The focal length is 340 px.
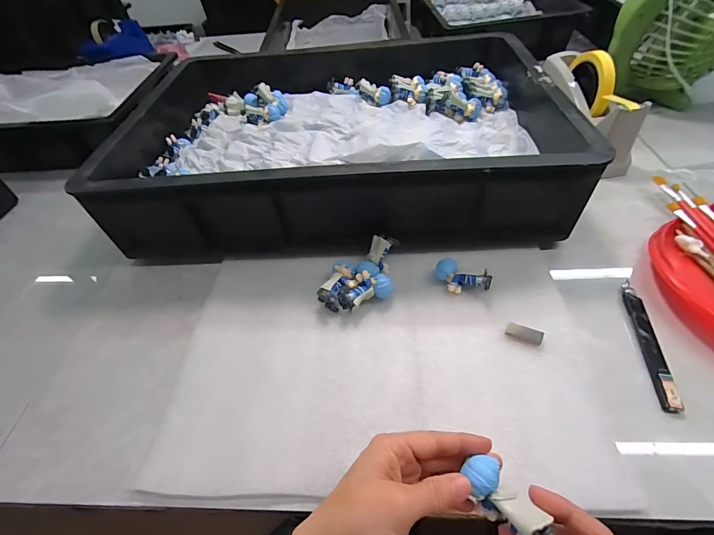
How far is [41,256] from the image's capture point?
574 mm

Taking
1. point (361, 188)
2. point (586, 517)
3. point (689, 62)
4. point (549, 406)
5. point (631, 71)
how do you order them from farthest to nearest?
point (631, 71) > point (689, 62) > point (361, 188) > point (549, 406) > point (586, 517)

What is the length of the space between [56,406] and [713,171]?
2.788ft

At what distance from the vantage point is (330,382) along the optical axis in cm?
34.2

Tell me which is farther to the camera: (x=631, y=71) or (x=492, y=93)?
(x=631, y=71)

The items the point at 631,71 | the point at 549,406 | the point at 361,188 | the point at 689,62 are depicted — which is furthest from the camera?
the point at 631,71

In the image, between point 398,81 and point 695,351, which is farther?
point 398,81

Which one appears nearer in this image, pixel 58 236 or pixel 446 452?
pixel 446 452

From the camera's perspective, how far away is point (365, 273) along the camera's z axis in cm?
38.9

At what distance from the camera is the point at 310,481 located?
0.285 metres

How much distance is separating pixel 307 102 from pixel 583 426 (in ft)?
2.003

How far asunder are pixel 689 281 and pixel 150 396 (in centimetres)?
59.5

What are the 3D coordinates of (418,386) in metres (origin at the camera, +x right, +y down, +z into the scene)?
(0.059, 0.115, 0.331)

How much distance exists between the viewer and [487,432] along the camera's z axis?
302 mm

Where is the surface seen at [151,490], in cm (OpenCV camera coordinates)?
(-17.7, 19.3, 29.5)

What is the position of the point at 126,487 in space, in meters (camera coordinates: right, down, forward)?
(-0.202, 0.192, 0.299)

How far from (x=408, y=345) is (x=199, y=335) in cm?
23.1

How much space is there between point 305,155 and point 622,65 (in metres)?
0.569

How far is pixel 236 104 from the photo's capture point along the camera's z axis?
0.603 metres

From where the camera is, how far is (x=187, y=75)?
620 millimetres

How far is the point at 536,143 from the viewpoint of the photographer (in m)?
0.466

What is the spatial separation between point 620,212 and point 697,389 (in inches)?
10.39

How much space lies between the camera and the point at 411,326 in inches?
14.79
